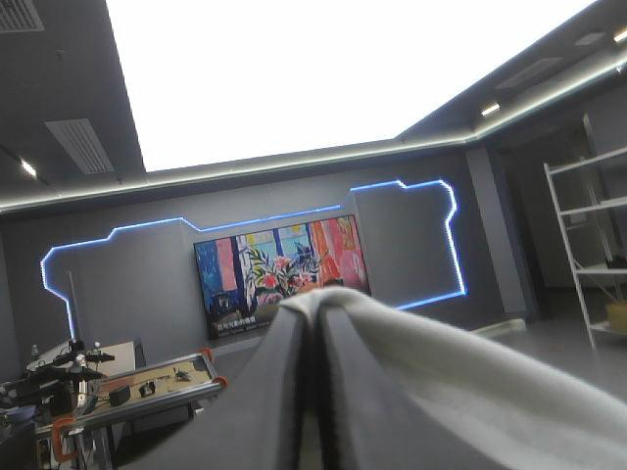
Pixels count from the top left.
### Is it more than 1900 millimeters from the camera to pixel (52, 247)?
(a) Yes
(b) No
(a) Yes

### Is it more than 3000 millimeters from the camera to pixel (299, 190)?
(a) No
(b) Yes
(b) Yes

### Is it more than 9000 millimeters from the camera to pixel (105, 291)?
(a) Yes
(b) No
(b) No

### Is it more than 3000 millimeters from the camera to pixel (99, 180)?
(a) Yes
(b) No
(a) Yes

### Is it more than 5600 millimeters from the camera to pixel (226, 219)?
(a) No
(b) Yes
(a) No

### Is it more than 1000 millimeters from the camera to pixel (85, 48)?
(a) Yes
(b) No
(a) Yes

